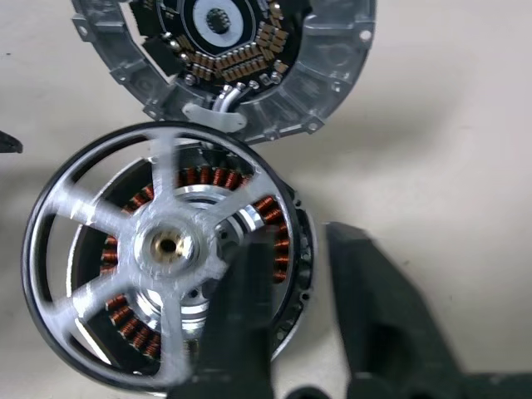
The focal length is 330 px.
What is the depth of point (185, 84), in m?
0.116
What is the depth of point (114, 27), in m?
0.103
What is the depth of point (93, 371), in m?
0.097
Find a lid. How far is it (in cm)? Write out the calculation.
Pixel: (259, 71)
Edge pixels: (110, 71), (360, 71)
Apparent size = 360 - 110 = 250 px
Physical size ≈ 8.3 cm
Depth = focal length × physical size / apparent size = 330 × 8.3 / 250 = 11.0 cm
